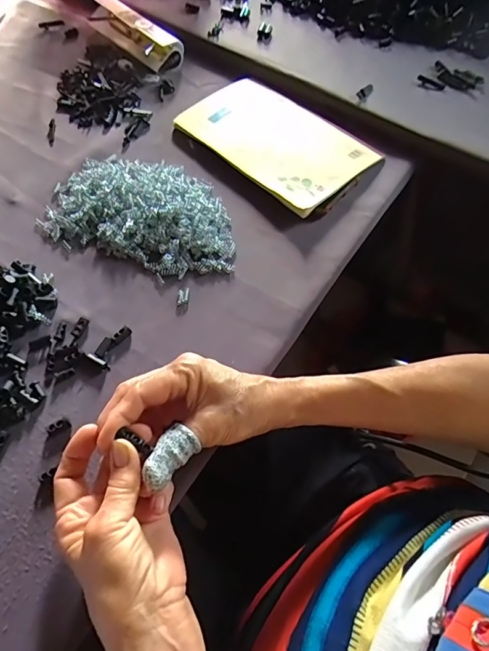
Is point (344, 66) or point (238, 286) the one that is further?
point (344, 66)

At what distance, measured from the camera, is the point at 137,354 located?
14.60 inches

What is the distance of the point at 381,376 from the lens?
328 millimetres

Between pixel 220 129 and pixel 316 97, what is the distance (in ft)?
0.44

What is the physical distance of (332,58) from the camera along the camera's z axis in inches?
22.26

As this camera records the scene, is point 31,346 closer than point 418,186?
Yes

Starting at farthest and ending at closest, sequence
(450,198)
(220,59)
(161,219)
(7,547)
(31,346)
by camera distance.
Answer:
(220,59), (450,198), (161,219), (31,346), (7,547)

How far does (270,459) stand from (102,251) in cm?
26.3

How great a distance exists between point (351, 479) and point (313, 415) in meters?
0.12

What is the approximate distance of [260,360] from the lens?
371 millimetres

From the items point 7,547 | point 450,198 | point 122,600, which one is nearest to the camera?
point 122,600

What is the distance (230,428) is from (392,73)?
0.52 m

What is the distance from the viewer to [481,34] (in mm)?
601

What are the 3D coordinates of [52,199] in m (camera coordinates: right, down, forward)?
(-0.206, -0.135, 0.450)

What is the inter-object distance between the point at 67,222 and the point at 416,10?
0.55 m

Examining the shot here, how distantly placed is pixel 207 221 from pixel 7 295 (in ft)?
0.65

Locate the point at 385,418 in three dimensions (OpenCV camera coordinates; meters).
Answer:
(0.107, 0.071, 0.328)

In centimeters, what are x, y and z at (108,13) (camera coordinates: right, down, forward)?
(-18.6, -42.6, 57.6)

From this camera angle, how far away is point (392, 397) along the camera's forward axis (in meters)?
0.32

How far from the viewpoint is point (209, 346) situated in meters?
0.38

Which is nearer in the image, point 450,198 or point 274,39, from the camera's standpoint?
point 450,198

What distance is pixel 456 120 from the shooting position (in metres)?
0.54

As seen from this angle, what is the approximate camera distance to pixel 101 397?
351 mm
